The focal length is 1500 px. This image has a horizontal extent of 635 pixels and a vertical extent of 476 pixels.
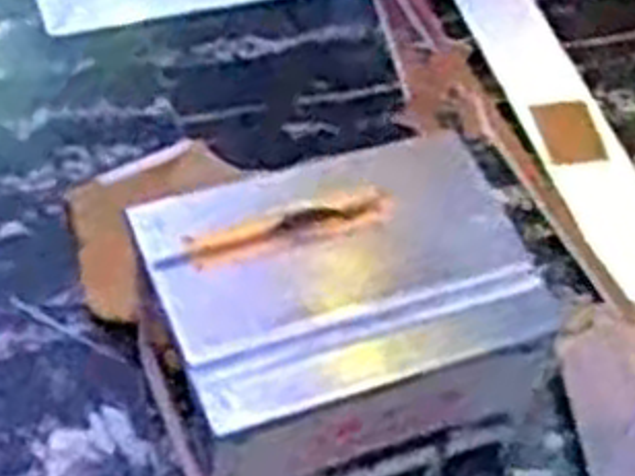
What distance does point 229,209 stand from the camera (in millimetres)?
1545

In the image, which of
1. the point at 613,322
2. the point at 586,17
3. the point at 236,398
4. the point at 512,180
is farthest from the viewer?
the point at 586,17

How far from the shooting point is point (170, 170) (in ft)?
6.09

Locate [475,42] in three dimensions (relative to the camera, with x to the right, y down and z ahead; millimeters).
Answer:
(210, -261, 1989)

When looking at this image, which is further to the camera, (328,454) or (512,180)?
(512,180)

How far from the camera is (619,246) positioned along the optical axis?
184.2 centimetres

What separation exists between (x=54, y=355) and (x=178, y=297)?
28.2cm

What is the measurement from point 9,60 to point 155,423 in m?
0.57

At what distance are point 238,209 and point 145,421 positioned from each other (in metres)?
0.29

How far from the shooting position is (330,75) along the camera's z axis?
6.407ft

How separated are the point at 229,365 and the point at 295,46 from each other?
64.3 centimetres

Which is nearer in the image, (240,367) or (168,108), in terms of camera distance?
(240,367)

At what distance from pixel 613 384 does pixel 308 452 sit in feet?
1.18

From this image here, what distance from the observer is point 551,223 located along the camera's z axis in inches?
73.26

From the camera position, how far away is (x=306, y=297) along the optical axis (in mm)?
1488

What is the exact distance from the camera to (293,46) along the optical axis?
78.04 inches

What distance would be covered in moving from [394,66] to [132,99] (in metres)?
0.34

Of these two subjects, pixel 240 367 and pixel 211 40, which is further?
pixel 211 40

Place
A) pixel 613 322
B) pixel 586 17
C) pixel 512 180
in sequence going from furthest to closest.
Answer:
pixel 586 17 → pixel 512 180 → pixel 613 322

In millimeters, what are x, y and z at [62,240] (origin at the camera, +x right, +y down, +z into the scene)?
(-300, 2, 1792)

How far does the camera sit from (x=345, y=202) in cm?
154.6

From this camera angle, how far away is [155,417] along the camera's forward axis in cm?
168.0

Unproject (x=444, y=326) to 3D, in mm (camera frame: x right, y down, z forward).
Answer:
(127, 89, 1503)
